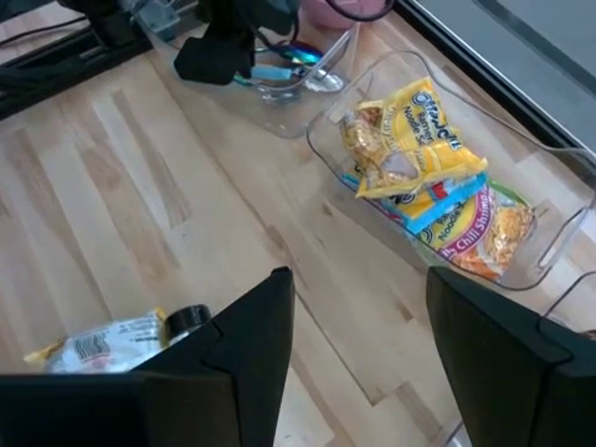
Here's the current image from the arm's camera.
Is the point at <256, 170> less than 40 cm away from where the picture was taken? Write 1 for yes and 0 for no. -> 0
Please report the distance between the lens and the point at <546, 46>. -> Approximately 168 cm
What's the z-distance of the point at <349, 242> from the camera? -> Approximately 45 cm
I'd like to know the distance between the point at <306, 167> and the point at <472, 257>. -> Approximately 22 cm
Is the point at <306, 167> more distant from the camera than 20 cm? Write 1 for yes and 0 for no. -> 1
What's the depth to the point at <503, 162>? -> Approximately 48 cm
